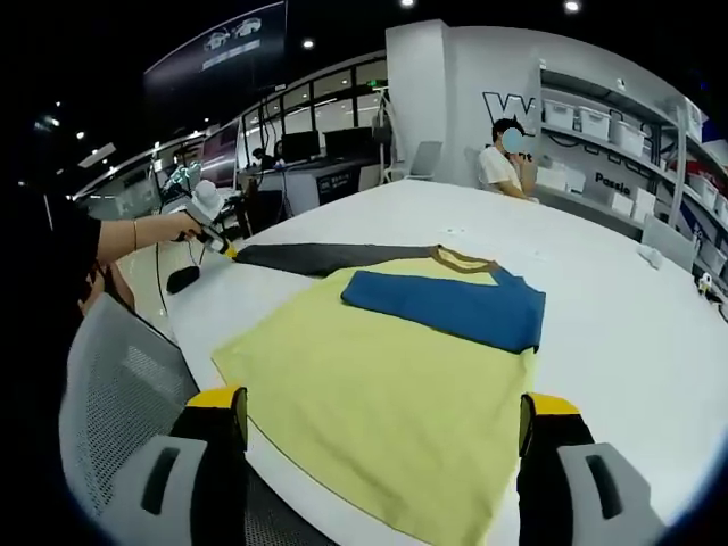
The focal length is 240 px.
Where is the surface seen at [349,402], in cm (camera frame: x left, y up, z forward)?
(2.7, -11.8, 21.9)

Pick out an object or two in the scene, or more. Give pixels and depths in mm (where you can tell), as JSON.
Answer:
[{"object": "yellow garment", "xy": [375, 393], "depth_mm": 227}, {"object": "person", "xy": [501, 159], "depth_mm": 1256}, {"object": "white table", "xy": [614, 341]}]

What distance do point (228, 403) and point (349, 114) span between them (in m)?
4.161

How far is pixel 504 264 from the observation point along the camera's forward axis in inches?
16.63

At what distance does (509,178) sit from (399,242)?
1.242m

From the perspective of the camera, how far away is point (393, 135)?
2235 mm

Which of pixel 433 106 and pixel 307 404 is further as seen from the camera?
pixel 433 106

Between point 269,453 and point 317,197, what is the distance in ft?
7.354

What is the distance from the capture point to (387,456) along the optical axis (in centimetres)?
17.0

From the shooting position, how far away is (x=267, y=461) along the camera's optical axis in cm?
16.2

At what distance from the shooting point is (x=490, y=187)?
1346mm

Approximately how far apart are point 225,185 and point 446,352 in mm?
743

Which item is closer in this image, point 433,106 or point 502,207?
point 502,207

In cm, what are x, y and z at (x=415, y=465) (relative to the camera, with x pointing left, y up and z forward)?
(-3.3, -15.5, 16.0)

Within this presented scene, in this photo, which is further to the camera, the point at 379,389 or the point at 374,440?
the point at 379,389

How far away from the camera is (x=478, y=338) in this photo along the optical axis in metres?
0.273

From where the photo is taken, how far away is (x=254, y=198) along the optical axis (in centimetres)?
242.6

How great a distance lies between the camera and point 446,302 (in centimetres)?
33.4
